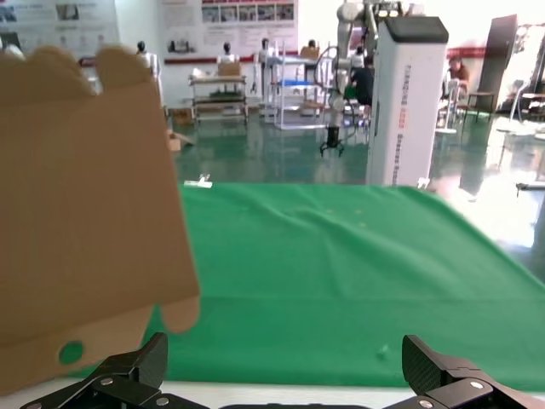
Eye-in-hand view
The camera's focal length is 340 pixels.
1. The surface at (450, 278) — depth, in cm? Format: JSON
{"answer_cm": 63.5}
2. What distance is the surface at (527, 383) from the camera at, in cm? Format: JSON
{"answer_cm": 39.6}
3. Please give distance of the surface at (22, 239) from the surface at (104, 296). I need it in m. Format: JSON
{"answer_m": 0.125}
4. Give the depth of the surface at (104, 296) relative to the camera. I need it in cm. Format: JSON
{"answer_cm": 45.4}
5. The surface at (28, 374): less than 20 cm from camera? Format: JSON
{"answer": false}
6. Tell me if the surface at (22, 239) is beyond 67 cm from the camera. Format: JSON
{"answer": false}
